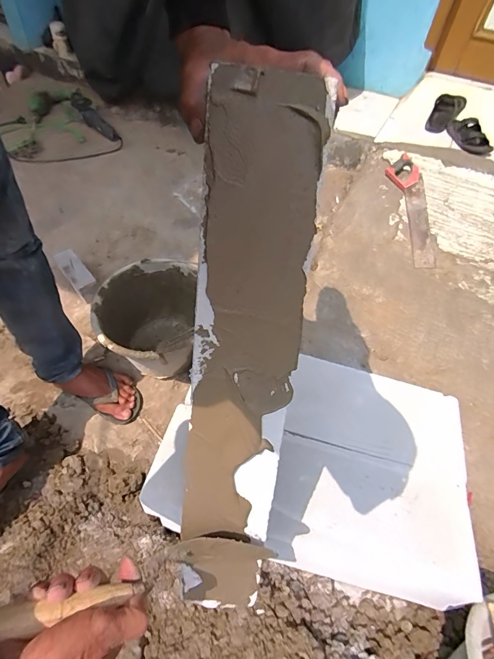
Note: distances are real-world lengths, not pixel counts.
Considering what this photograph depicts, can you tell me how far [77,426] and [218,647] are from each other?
538mm

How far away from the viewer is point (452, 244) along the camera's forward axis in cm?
118.4

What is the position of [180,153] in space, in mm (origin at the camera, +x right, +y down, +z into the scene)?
(-287, -753, 1537)

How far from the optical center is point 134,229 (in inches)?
49.40

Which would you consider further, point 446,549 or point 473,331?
point 473,331

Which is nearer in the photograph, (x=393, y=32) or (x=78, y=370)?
(x=78, y=370)

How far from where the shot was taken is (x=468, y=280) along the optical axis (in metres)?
1.133

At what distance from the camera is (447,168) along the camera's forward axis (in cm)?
126.5

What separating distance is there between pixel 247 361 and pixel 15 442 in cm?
59.5

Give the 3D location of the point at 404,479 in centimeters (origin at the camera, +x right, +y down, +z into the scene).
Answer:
(29.0, 27.7, 66.3)

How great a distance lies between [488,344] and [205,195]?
1.039m

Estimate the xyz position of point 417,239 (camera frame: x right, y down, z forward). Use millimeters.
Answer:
(573, -303, 1205)

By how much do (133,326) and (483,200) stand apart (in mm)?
1219

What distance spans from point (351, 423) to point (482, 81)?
1.554 metres

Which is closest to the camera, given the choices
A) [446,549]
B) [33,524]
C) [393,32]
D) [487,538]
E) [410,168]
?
[446,549]

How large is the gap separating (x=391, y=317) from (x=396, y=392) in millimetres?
392

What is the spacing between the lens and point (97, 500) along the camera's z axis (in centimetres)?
75.3

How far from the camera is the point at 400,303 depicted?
111.5 cm

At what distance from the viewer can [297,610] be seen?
646 millimetres

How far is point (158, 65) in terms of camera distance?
143.9 cm

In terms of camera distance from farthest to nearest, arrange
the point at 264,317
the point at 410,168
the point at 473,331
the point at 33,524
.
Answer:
1. the point at 410,168
2. the point at 473,331
3. the point at 33,524
4. the point at 264,317

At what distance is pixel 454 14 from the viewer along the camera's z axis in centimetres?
133.9

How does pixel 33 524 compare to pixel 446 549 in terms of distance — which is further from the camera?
pixel 33 524
